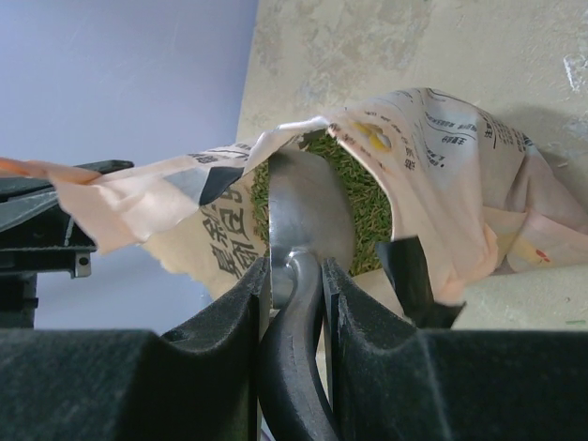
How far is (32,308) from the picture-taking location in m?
0.338

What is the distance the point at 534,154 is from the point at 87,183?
0.256 m

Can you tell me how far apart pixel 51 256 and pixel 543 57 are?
1.189ft

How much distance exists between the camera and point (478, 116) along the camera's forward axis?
0.652 feet

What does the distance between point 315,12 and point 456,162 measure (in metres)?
0.379

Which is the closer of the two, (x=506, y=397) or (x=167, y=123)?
(x=506, y=397)

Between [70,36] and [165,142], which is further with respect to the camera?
[165,142]

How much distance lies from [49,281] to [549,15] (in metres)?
0.822

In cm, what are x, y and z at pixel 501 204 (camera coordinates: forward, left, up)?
(20.2, -11.5, 0.9)

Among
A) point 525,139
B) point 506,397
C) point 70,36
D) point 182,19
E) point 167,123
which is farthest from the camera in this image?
point 167,123

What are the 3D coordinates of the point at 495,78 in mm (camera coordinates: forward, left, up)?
(270, -150, 106)

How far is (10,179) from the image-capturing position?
0.218 m

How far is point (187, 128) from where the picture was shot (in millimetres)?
693

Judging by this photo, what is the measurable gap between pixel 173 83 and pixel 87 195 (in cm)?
55.5

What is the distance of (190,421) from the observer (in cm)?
5.3

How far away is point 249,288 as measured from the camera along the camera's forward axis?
0.352 ft

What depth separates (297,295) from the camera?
4.62 inches

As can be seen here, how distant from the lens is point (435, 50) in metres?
0.316

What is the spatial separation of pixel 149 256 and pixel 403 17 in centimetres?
65.5

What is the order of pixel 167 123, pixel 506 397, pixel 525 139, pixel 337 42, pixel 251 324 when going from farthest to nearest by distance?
pixel 167 123 > pixel 337 42 > pixel 525 139 > pixel 251 324 > pixel 506 397

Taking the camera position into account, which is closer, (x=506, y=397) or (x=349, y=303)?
(x=506, y=397)

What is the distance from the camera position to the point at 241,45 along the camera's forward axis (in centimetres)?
67.0

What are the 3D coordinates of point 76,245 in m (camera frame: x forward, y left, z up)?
(0.252, 0.149, -0.017)
